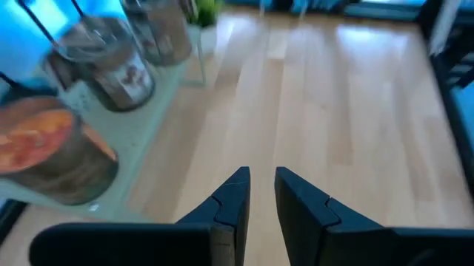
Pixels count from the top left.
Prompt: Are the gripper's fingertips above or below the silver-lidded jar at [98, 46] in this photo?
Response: In the photo, the gripper's fingertips are below the silver-lidded jar at [98, 46].

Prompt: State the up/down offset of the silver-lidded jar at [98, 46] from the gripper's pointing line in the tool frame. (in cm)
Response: Move 5.8 cm up.

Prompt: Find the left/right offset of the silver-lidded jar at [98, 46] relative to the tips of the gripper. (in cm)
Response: About 16.3 cm left.

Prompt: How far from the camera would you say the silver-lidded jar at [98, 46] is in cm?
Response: Its depth is about 25.6 cm.

